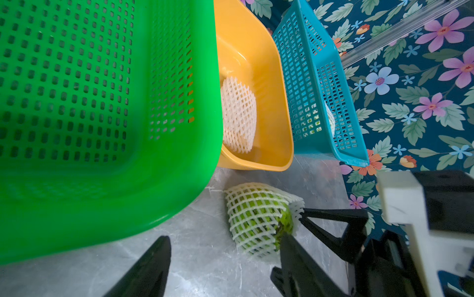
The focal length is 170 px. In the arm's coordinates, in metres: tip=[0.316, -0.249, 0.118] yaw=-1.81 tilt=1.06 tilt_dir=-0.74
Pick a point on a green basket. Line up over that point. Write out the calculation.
Green basket: pixel (111, 112)
Going straight down, the gripper lands at: (162, 235)
Gap right in the picture ≈ -0.068 m
Gap up in the picture ≈ 0.103 m
Picture right, in the arm's axes = (cos(yaw), sin(yaw)) = (cos(-1.81), sin(-1.81)) = (-0.237, -0.972)
Picture up, in the arm's axes = (-sin(yaw), cos(yaw)) = (0.972, -0.237)
Move = gap right × picture right + gap up × picture up = -0.068 × (-0.237, -0.972) + 0.103 × (0.972, -0.237) = (0.116, 0.042) m
New position = tip + move = (0.316, -0.249) + (0.116, 0.042) = (0.432, -0.207) m
Distance to move = √(0.116² + 0.042²) = 0.123 m
Lined up already (within 0.02 m)? 0.123 ≥ 0.02, so no
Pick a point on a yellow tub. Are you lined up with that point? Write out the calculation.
Yellow tub: pixel (247, 52)
Going straight down, the gripper lands at: (162, 235)
Gap right in the picture ≈ 0.108 m
Gap up in the picture ≈ 0.300 m
Picture right, in the arm's axes = (cos(yaw), sin(yaw)) = (cos(-1.81), sin(-1.81)) = (-0.237, -0.972)
Picture up, in the arm's axes = (-sin(yaw), cos(yaw)) = (0.972, -0.237)
Move = gap right × picture right + gap up × picture up = 0.108 × (-0.237, -0.972) + 0.300 × (0.972, -0.237) = (0.266, -0.176) m
New position = tip + move = (0.316, -0.249) + (0.266, -0.176) = (0.582, -0.425) m
Distance to move = √(0.266² + (-0.176)²) = 0.319 m
Lined up (within 0.02 m)? 0.319 ≥ 0.02, so no
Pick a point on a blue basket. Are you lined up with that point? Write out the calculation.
Blue basket: pixel (302, 38)
Going straight down, the gripper lands at: (162, 235)
Gap right in the picture ≈ 0.185 m
Gap up in the picture ≈ 0.325 m
Picture right, in the arm's axes = (cos(yaw), sin(yaw)) = (cos(-1.81), sin(-1.81)) = (-0.237, -0.972)
Picture up, in the arm's axes = (-sin(yaw), cos(yaw)) = (0.972, -0.237)
Move = gap right × picture right + gap up × picture up = 0.185 × (-0.237, -0.972) + 0.325 × (0.972, -0.237) = (0.272, -0.257) m
New position = tip + move = (0.316, -0.249) + (0.272, -0.257) = (0.588, -0.506) m
Distance to move = √(0.272² + (-0.257)²) = 0.374 m
Lined up (within 0.02 m)? 0.374 ≥ 0.02, so no
